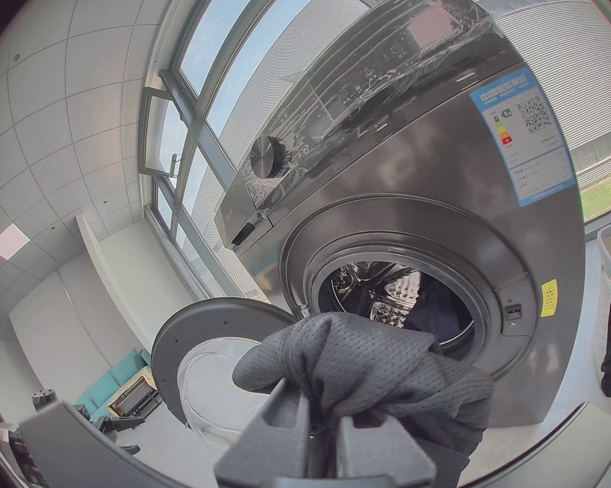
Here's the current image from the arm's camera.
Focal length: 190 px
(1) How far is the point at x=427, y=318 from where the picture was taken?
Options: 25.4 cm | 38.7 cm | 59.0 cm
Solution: 38.7 cm
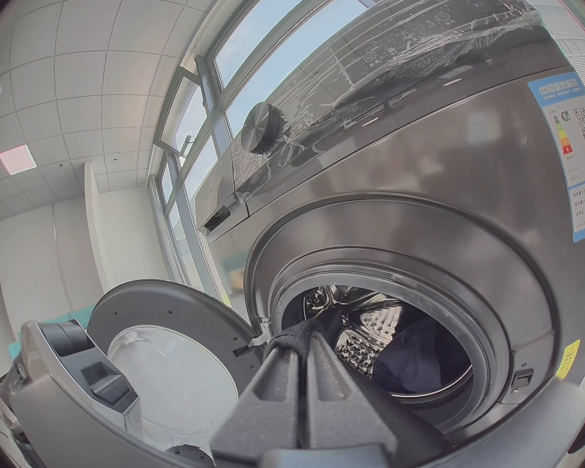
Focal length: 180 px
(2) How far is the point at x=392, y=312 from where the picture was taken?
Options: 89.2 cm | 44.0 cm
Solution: 44.0 cm
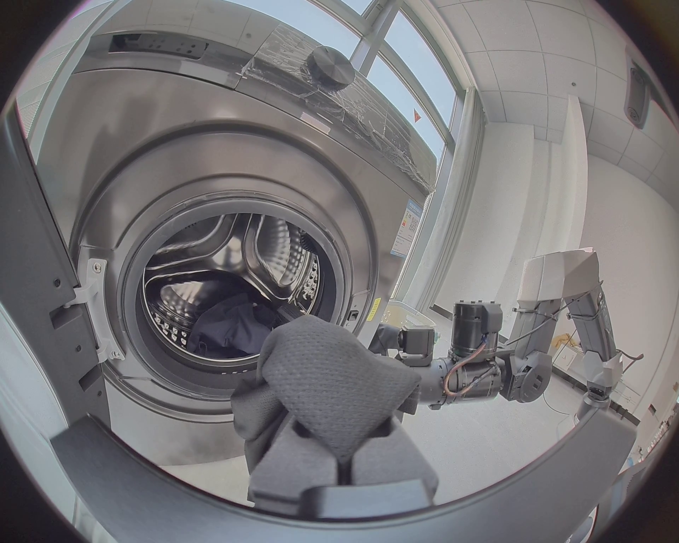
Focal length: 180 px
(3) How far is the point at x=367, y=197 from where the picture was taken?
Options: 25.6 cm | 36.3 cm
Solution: 25.6 cm
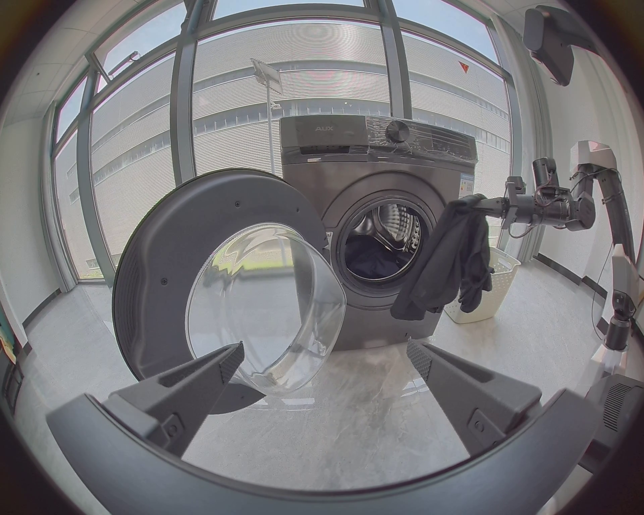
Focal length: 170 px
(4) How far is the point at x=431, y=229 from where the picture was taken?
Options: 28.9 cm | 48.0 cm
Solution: 48.0 cm
